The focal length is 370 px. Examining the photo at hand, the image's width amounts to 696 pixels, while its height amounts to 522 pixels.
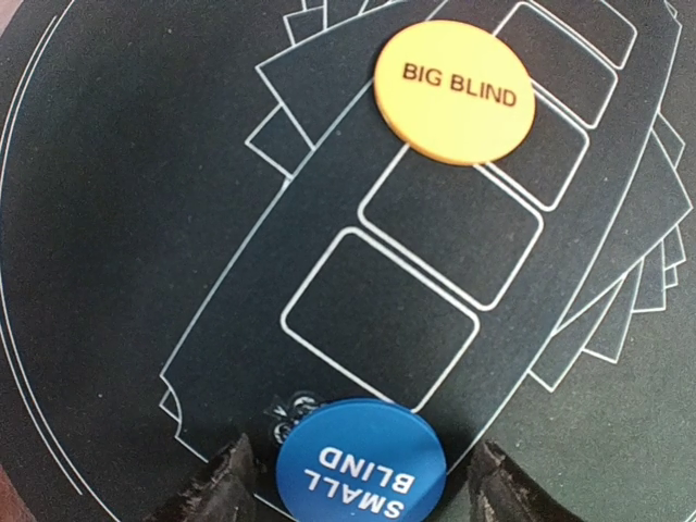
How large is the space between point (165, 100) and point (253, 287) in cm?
6.8

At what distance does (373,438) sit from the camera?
0.090 metres

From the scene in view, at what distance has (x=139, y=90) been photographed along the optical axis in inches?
3.84

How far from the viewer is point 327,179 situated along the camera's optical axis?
0.097 meters

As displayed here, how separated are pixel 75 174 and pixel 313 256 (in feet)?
0.294

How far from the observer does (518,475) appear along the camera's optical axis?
70 millimetres

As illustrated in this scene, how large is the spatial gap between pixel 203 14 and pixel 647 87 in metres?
0.167

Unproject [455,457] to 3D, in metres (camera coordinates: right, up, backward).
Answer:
(0.028, -0.054, -0.096)

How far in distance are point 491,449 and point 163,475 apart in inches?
3.95

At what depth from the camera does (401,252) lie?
97mm

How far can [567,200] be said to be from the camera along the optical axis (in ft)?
0.320

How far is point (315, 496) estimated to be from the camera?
0.090 meters

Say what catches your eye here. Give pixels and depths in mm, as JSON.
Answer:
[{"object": "blue disc", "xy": [357, 462], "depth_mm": 90}]

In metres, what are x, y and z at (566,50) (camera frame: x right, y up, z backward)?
(0.073, 0.078, -0.099)

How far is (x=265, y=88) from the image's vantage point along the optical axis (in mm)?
98
